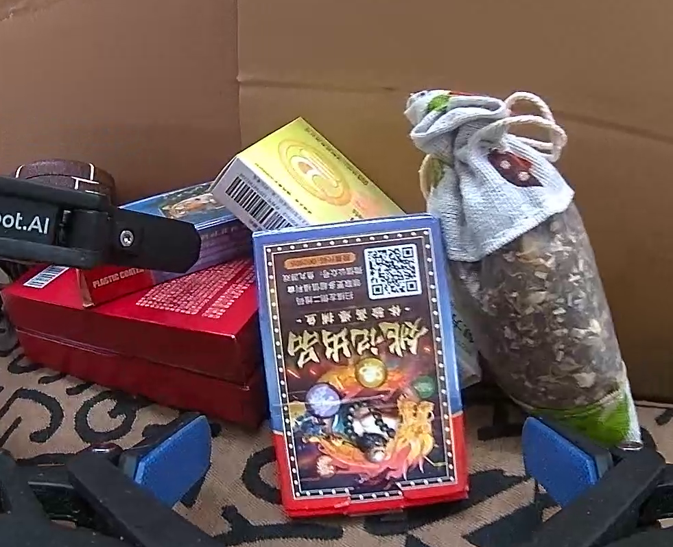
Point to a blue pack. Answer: (367, 358)
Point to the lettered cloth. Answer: (14, 399)
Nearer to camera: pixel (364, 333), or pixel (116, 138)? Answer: Looks like pixel (364, 333).
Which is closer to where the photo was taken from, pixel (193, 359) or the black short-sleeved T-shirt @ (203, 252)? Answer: I can't see the black short-sleeved T-shirt here.
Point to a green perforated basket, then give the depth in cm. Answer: I can't answer that: there isn't a green perforated basket in the photo.
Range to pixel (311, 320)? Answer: About 16 centimetres.
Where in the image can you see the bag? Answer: (535, 289)
